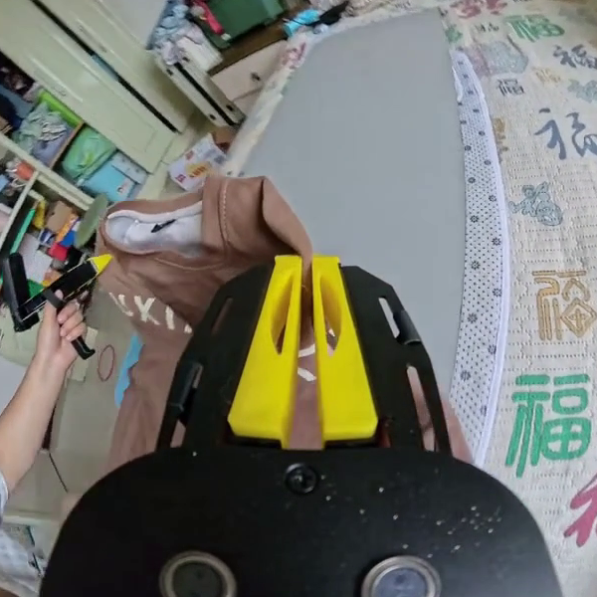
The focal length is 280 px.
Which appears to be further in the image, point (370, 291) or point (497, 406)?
point (497, 406)

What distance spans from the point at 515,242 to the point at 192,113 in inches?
98.46

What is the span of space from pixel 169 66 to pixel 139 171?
884mm

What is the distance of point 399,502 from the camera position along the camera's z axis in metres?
0.044

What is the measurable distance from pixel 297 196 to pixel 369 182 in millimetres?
127

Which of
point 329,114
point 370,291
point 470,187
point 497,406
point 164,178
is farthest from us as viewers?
point 164,178

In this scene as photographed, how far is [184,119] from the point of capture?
74.19 inches

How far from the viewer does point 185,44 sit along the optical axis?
3.386ft

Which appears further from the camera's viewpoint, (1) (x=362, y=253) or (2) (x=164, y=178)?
(2) (x=164, y=178)

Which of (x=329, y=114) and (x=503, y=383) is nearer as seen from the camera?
(x=503, y=383)

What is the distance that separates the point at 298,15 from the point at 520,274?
1.313 metres

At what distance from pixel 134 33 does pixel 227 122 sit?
1111mm

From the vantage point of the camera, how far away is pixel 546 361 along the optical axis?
211 mm

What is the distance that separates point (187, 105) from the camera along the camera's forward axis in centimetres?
185.6

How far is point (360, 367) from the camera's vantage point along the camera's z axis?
7.4 cm

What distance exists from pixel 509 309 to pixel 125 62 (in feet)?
8.084

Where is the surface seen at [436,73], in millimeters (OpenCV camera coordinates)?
(273, -431, 392)

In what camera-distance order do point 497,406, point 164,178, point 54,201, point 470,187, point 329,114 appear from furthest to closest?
point 164,178, point 54,201, point 329,114, point 470,187, point 497,406

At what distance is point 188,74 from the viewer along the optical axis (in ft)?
3.979

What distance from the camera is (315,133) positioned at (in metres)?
0.491

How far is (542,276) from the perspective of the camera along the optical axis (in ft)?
0.768

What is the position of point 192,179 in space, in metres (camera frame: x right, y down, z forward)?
(-0.683, -0.740, 1.604)

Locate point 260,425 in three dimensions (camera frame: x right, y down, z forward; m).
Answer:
(-0.009, 0.030, 0.064)
